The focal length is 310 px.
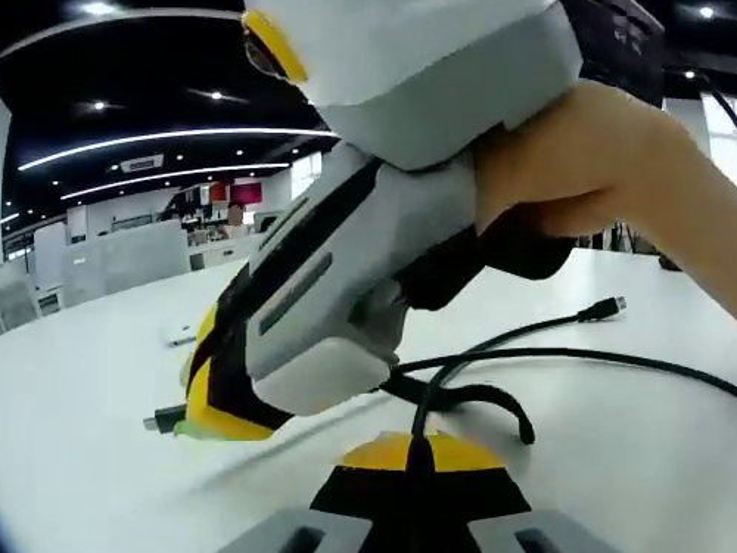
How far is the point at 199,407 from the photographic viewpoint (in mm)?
79

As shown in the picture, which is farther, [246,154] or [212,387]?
[246,154]

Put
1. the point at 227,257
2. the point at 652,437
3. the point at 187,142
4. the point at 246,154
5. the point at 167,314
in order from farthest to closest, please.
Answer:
the point at 246,154
the point at 187,142
the point at 227,257
the point at 167,314
the point at 652,437

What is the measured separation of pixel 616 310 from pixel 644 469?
18.5 centimetres

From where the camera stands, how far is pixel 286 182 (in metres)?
5.458

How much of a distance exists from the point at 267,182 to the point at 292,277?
600.8 centimetres

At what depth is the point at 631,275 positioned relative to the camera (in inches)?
13.60

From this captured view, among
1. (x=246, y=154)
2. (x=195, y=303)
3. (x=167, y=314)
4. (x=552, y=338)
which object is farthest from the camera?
(x=246, y=154)

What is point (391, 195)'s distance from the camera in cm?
6.8

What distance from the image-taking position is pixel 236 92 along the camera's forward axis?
3430 millimetres

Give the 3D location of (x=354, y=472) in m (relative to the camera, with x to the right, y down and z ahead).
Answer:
(-0.006, 0.055, 0.076)

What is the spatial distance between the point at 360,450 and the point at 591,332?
0.718 feet

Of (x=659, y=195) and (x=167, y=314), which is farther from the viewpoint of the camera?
(x=167, y=314)

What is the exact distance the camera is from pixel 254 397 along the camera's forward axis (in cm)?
7.8

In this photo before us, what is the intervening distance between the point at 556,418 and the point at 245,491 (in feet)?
0.500

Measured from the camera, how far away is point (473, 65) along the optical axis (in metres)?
0.043

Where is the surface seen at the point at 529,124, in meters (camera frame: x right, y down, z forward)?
(0.036, -0.036, 0.060)

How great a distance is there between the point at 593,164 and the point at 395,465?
0.332ft

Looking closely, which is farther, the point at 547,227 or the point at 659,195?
the point at 547,227

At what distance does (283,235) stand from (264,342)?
1.82 inches

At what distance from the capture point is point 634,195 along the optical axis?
0.216 ft

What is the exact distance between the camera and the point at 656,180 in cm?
5.7

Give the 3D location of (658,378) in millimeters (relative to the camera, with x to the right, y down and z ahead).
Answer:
(177, 64, 123)
